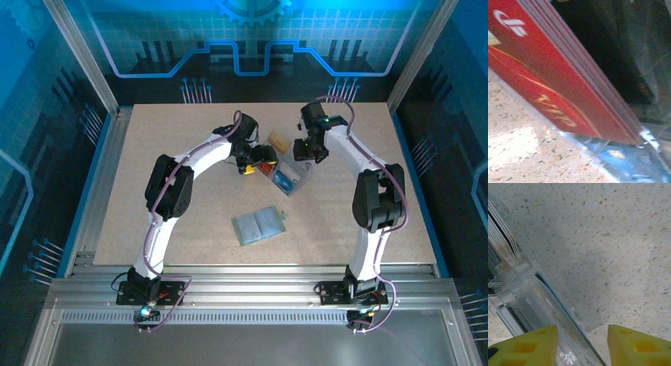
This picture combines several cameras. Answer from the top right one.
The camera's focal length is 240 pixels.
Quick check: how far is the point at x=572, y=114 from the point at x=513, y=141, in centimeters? Roughly 4.9 cm.
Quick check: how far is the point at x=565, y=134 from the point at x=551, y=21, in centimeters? Roughly 10.1 cm.
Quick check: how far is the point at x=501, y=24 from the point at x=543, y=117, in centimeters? Roughly 7.7 cm.
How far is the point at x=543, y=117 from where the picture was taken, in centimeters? Roughly 14.1 cm.
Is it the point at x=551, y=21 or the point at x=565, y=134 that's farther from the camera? The point at x=565, y=134.
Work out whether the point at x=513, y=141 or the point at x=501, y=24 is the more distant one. The point at x=513, y=141.
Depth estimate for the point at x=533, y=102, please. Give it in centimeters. Roughly 11.8 cm.
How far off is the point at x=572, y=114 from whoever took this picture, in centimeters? Roughly 10.6 cm.
